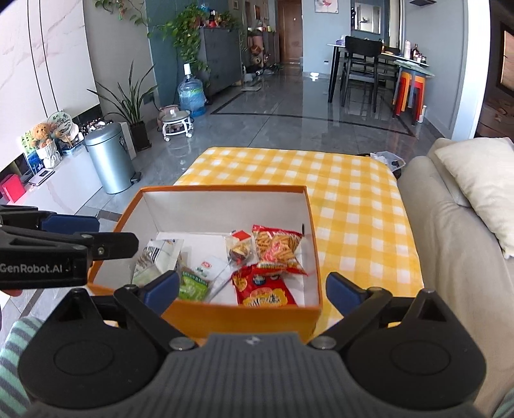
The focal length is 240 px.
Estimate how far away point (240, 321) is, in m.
0.250
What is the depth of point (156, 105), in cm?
211.2
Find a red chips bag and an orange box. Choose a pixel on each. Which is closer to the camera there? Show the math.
Red chips bag: at (256, 289), depth ~ 33.9 cm
Orange box: at (213, 211), depth ~ 42.1 cm
Comparison: 33.9 < 42.1
Closer to the camera: red chips bag
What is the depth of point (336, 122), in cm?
205.2
